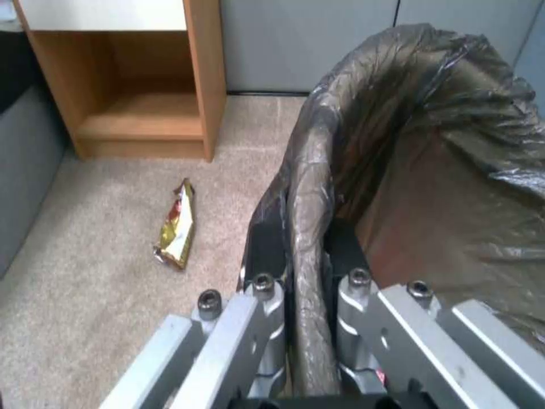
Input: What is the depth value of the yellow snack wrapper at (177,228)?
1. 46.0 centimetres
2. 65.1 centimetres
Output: 2.
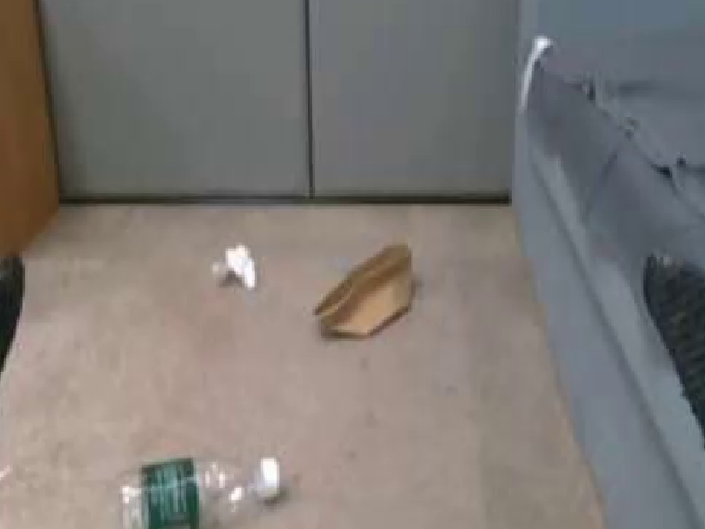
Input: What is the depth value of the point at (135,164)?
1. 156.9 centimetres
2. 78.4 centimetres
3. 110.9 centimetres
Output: 1.
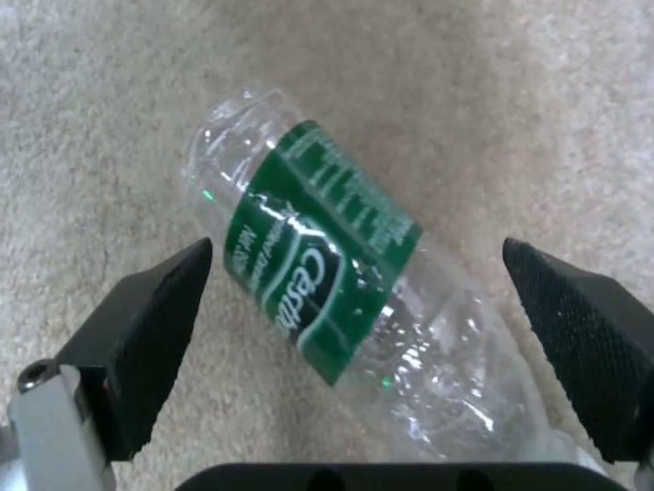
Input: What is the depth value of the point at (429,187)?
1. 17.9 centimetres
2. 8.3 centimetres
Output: 1.
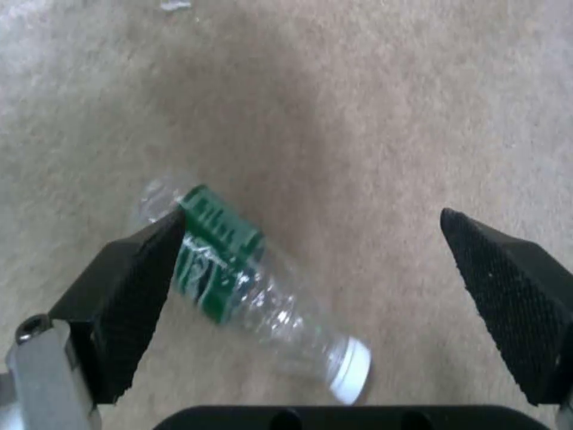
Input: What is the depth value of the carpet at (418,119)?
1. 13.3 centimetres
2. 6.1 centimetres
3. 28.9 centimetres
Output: 3.
